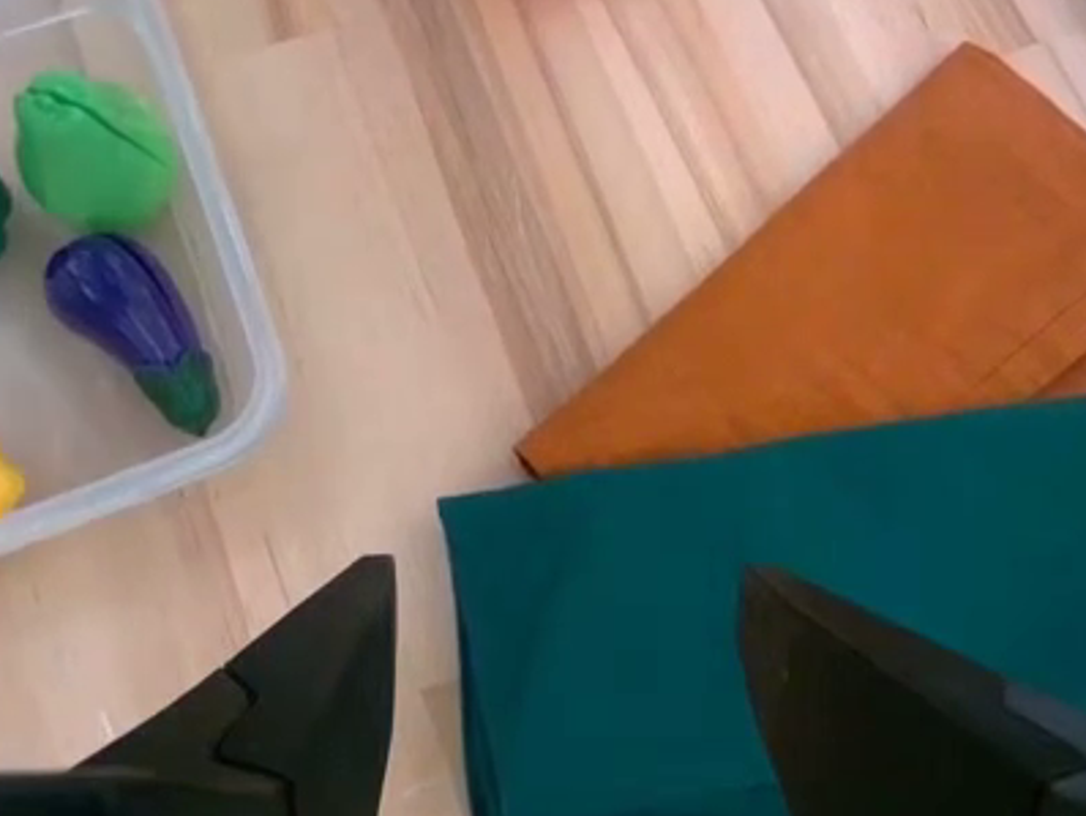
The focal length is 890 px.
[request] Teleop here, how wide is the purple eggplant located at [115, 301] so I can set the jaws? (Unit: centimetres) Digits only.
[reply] 2.8
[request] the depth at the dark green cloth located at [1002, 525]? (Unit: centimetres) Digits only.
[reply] 27.9
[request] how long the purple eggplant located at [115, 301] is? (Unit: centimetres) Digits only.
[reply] 6.4
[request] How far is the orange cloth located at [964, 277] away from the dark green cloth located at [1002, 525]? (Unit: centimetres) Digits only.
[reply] 8.9
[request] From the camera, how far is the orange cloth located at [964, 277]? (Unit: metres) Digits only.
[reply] 0.307
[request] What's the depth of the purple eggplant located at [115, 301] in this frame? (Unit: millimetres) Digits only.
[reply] 275
